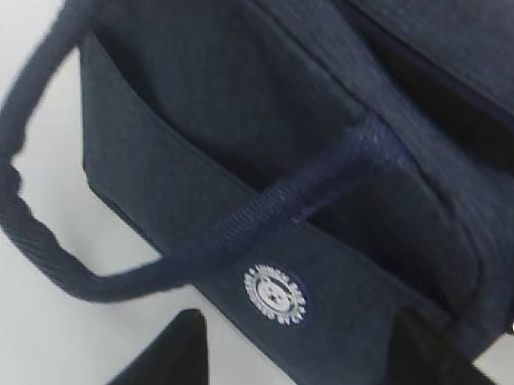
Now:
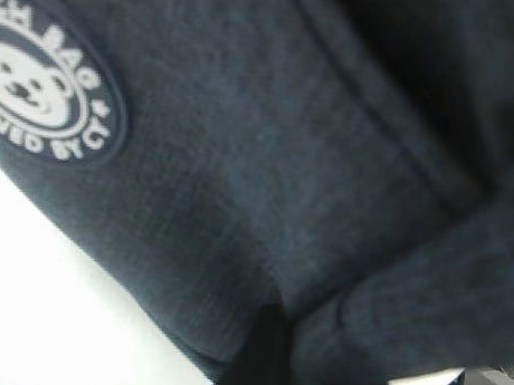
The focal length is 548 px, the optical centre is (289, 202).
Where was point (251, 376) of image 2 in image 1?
on the gripper
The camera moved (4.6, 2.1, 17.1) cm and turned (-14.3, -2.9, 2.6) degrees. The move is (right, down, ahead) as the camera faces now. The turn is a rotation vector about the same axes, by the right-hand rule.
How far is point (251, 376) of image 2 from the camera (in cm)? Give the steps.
Same point in image 1: it moves with the camera, so can't triangulate
Depth ≈ 8.8 cm
